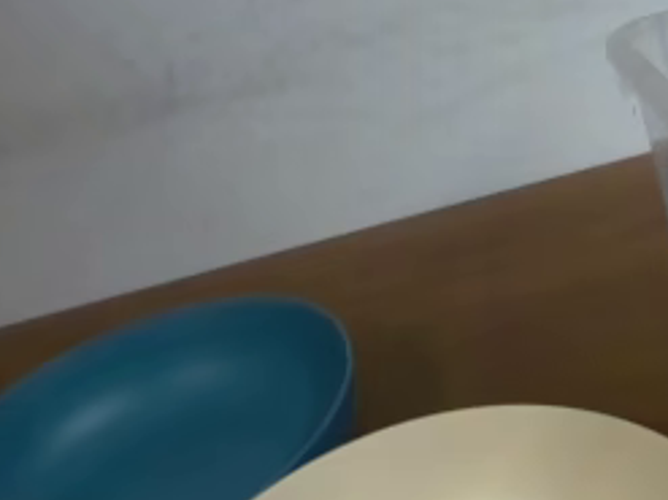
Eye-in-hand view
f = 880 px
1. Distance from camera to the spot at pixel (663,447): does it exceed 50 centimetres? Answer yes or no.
No
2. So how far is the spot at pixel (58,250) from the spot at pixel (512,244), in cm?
31.4 centimetres
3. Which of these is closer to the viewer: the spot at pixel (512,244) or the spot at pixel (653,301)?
The spot at pixel (653,301)
